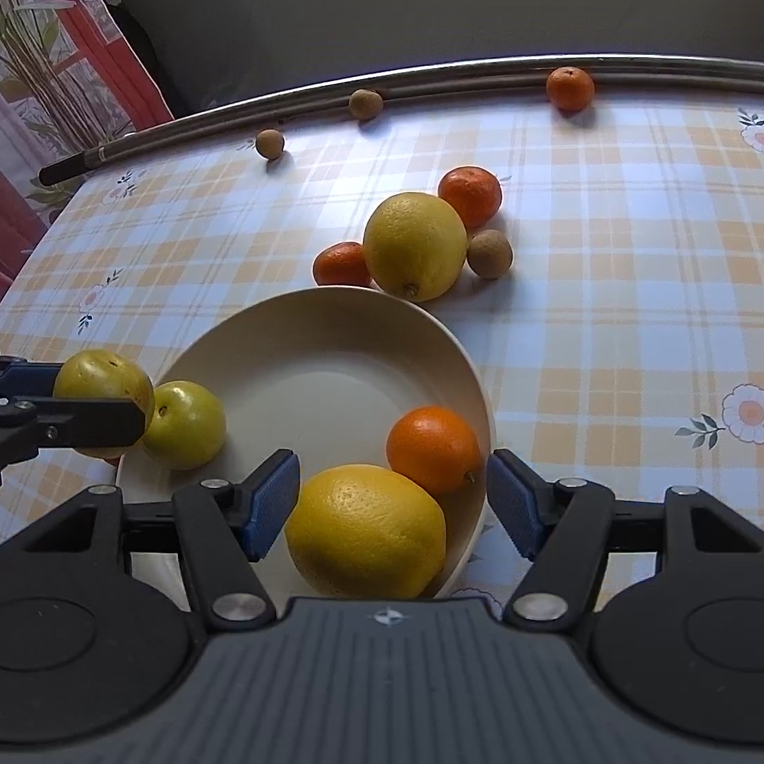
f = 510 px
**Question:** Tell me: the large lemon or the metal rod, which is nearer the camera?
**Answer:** large lemon

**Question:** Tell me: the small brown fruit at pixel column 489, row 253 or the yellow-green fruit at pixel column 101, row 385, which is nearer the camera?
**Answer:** yellow-green fruit

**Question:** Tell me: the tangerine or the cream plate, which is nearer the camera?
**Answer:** cream plate

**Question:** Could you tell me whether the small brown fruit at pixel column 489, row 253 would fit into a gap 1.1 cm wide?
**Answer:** Nope.

